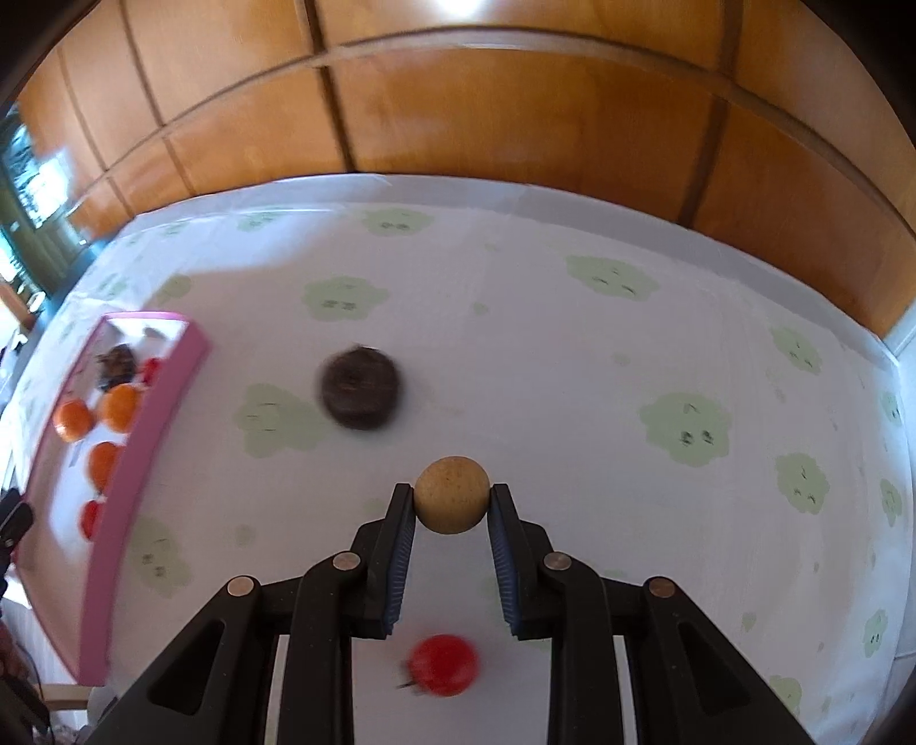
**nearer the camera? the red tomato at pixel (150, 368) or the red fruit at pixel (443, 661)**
The red fruit

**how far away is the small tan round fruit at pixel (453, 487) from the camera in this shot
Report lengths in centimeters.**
Roughly 11.0 centimeters

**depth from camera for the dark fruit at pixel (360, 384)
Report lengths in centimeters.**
Roughly 17.1 centimeters

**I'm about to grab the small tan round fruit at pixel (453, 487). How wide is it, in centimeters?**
Roughly 2.5 centimeters

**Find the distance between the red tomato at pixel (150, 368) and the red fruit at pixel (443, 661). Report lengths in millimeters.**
Roughly 260 millimeters

